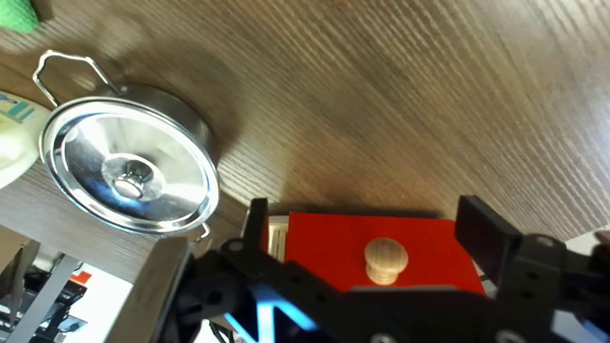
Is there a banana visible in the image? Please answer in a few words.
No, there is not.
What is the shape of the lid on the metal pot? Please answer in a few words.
Round, with a central knob
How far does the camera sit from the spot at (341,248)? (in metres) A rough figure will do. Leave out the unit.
0.23
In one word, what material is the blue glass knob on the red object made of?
Wood
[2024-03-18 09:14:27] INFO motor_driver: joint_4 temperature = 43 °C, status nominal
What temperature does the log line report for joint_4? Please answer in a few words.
43 °C
